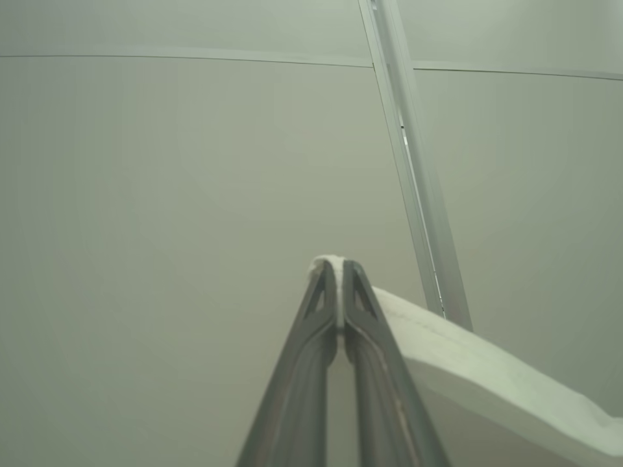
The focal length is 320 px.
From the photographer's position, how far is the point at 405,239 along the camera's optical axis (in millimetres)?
504

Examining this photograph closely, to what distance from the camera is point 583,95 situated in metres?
0.619

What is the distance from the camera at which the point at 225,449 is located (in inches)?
15.66

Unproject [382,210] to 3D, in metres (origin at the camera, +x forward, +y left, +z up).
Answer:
(0.521, -0.119, 0.038)

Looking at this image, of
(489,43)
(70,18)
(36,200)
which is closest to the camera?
(36,200)

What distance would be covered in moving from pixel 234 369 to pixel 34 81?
45.8 centimetres

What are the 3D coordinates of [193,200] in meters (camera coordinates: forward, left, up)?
(0.462, 0.163, 0.045)

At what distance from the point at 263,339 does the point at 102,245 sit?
0.237m

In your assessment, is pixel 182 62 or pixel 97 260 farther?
pixel 182 62

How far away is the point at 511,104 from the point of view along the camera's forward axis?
1.975 feet

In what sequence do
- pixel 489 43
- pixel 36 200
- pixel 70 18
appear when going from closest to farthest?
pixel 36 200, pixel 70 18, pixel 489 43

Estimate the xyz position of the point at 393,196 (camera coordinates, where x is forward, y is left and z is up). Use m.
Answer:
(0.523, -0.138, 0.062)

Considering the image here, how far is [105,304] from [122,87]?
29.7 cm

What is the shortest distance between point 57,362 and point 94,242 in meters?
0.147

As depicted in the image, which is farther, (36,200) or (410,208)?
(410,208)

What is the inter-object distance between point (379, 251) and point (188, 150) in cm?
32.2

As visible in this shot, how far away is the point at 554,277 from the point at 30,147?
0.818m

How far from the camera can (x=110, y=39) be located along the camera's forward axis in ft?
1.553

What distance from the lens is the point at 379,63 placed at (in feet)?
1.792

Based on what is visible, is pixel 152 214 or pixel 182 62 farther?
pixel 182 62

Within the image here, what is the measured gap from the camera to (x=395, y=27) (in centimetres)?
55.7

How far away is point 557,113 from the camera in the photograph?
60.1 cm

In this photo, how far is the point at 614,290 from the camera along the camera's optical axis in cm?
52.2
